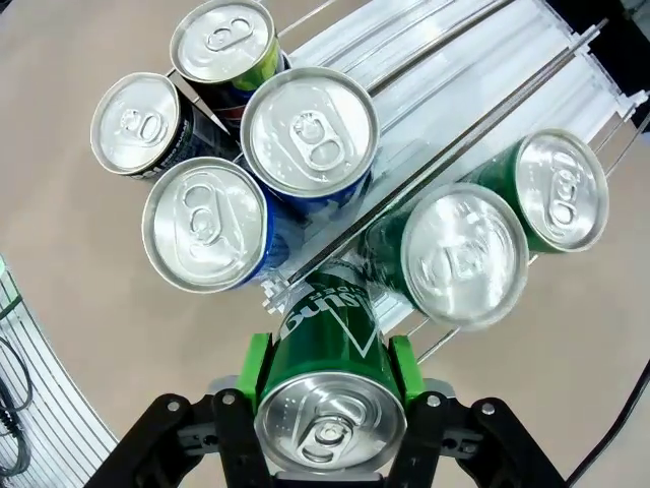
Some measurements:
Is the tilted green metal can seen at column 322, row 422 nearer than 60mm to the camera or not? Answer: No.
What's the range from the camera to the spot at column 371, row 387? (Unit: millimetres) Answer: 98
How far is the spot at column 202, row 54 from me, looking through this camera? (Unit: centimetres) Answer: 14.8
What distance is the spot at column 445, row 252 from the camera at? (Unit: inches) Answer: 5.0
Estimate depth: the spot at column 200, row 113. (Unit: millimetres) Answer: 174
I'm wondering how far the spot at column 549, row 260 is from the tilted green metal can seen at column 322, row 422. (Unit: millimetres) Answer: 254
